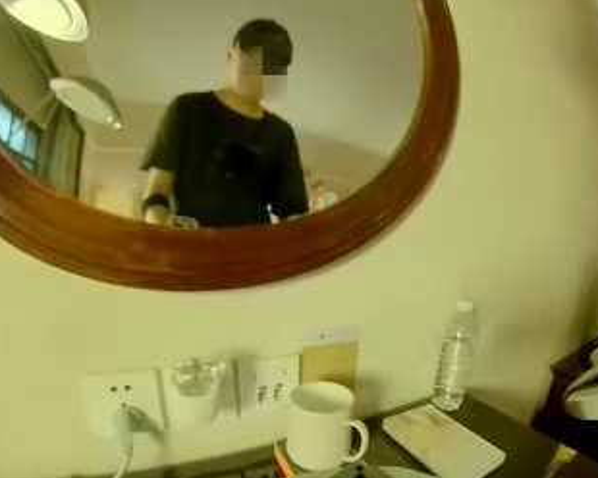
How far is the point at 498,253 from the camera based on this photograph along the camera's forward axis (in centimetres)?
59.8

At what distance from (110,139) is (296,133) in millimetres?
218

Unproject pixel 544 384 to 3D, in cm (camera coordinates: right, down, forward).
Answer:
(99.1, 54.1, 81.5)

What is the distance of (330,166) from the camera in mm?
410

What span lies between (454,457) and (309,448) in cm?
22.1

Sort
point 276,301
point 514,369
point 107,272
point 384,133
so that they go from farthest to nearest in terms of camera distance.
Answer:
1. point 514,369
2. point 384,133
3. point 276,301
4. point 107,272

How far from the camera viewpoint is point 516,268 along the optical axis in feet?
2.099

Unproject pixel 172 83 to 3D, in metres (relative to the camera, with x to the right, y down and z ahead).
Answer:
(-0.151, -0.188, 0.345)

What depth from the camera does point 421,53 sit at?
493 millimetres

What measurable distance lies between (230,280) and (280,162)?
0.159 metres

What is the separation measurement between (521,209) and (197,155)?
2.437 ft

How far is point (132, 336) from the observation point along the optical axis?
321 millimetres

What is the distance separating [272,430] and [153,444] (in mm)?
172

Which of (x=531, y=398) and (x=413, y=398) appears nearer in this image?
(x=413, y=398)

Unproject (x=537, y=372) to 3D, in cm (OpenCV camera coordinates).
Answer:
(86.6, 44.8, 76.3)

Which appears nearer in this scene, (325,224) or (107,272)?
(107,272)

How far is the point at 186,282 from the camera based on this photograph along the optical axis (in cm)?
32.3

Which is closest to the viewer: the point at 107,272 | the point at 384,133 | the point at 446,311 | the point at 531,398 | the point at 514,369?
the point at 107,272

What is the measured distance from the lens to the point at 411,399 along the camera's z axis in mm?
491

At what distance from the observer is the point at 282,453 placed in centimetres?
32.0

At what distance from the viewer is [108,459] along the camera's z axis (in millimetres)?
289

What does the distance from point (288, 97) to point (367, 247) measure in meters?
0.240

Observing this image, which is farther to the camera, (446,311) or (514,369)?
(514,369)
